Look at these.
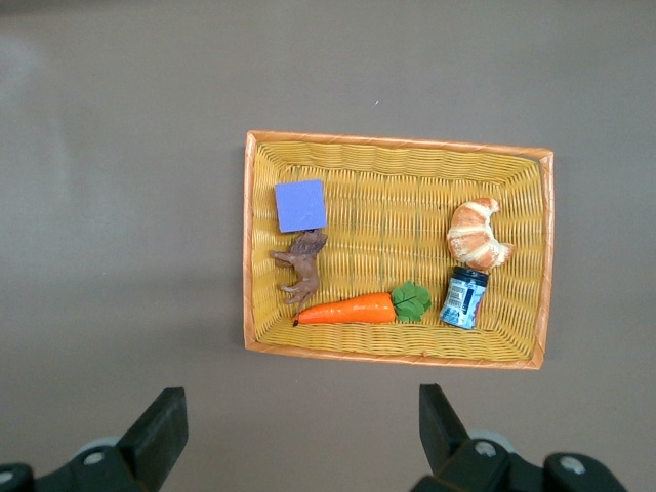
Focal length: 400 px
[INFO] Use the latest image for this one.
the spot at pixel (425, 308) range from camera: 54.2 centimeters
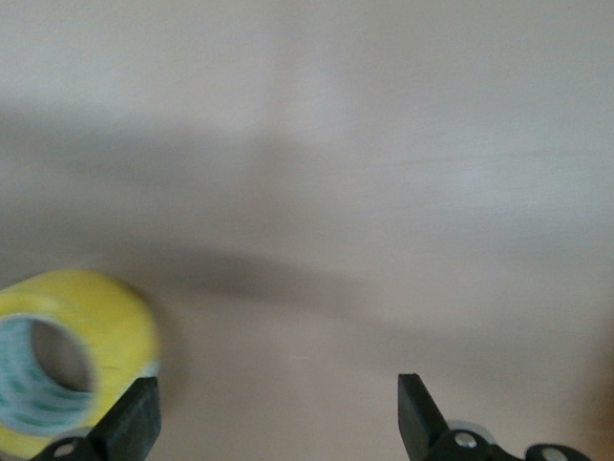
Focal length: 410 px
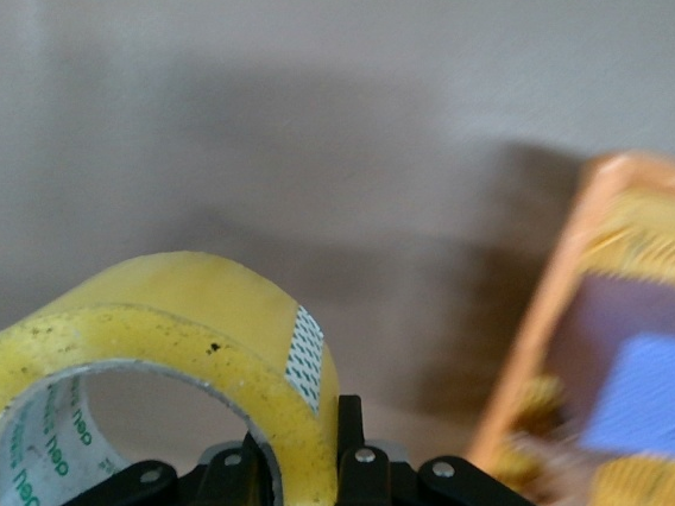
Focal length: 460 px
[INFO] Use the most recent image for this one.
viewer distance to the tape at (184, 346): 11.0 centimeters
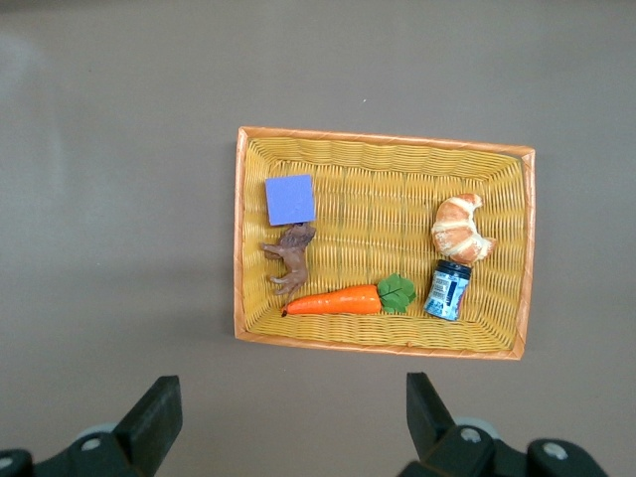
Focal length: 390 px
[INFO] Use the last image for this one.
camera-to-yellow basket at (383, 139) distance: 49.0 centimeters
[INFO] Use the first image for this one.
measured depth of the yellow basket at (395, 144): 48.9 centimeters
